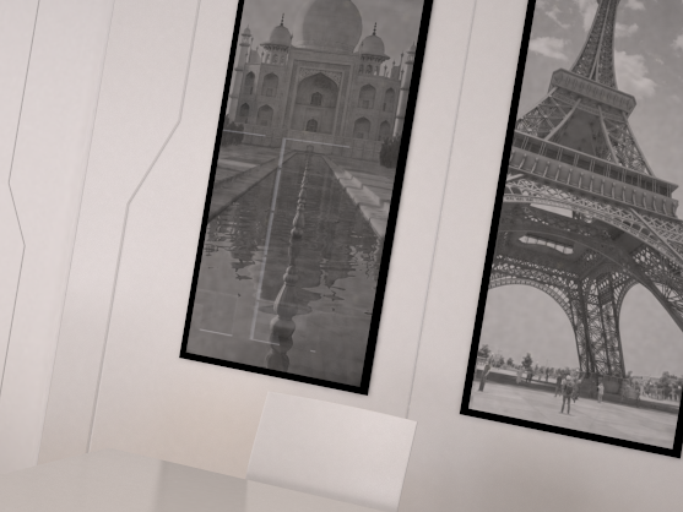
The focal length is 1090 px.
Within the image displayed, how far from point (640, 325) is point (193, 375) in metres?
1.73

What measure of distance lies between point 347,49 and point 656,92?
1162 mm

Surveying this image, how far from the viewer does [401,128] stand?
162 inches

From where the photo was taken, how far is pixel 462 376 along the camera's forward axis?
4016 mm

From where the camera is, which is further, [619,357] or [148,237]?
[148,237]

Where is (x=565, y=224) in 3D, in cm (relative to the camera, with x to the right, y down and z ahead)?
(81, -11, 392)

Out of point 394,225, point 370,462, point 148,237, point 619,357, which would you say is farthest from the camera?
point 148,237

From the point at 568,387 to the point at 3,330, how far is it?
245 cm

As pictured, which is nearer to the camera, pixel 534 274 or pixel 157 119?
pixel 534 274

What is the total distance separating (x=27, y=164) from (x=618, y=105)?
2.52m

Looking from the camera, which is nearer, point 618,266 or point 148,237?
point 618,266

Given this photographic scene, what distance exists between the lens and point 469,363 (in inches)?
158

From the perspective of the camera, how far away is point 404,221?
4108mm

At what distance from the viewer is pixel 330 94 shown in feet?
13.8

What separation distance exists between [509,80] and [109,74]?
1.65 meters

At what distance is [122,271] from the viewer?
4422 millimetres

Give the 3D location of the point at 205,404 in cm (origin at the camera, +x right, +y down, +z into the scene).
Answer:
(-54, 59, 429)

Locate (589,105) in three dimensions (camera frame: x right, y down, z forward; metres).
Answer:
(0.89, -0.54, 3.92)

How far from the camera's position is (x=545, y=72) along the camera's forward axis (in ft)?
13.0

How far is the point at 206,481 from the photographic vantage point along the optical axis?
290 cm

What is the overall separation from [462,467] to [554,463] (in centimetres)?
33

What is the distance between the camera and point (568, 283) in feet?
12.8

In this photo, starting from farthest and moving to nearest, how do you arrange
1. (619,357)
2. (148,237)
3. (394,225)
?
(148,237)
(394,225)
(619,357)
